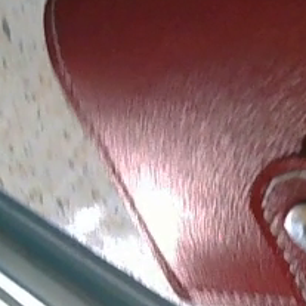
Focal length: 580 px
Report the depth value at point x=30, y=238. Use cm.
Close to 22.6cm.

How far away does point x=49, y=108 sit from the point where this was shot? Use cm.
Approximately 16.9cm.

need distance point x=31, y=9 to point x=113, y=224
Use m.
0.061m or so.

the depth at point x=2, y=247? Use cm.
The camera is 24.1cm from point x=2, y=247.

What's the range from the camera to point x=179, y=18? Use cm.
Its depth is about 8.6cm.

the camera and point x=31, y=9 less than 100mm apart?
No.

